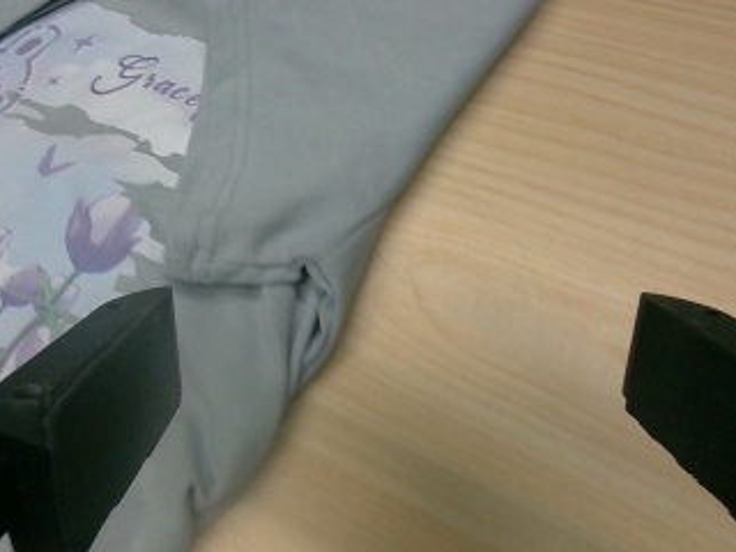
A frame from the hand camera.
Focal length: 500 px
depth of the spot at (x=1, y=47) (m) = 0.24
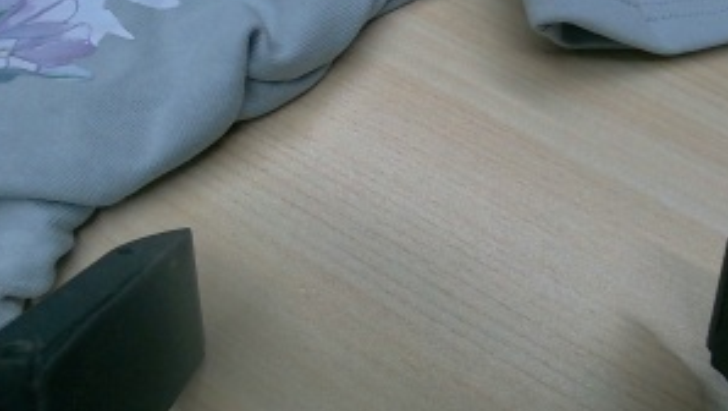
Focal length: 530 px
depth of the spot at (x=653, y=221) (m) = 0.11
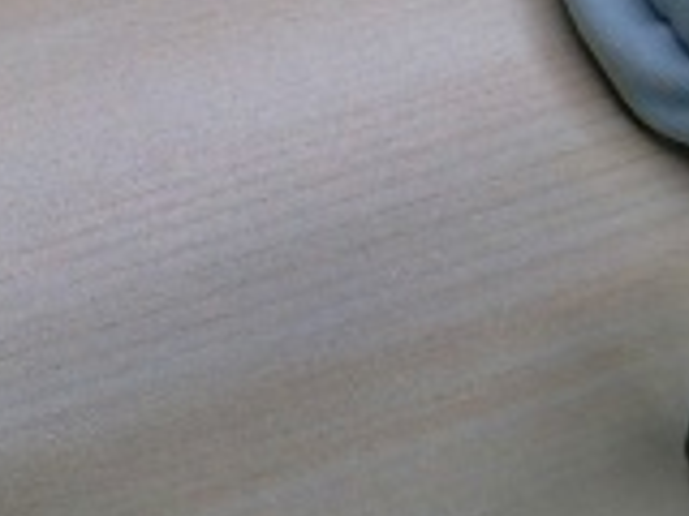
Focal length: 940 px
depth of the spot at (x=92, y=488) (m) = 0.09
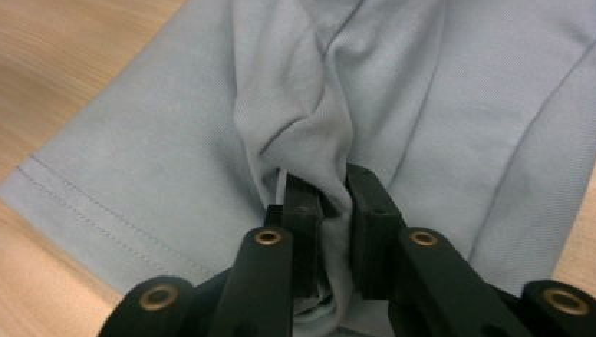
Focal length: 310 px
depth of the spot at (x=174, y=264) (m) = 0.09
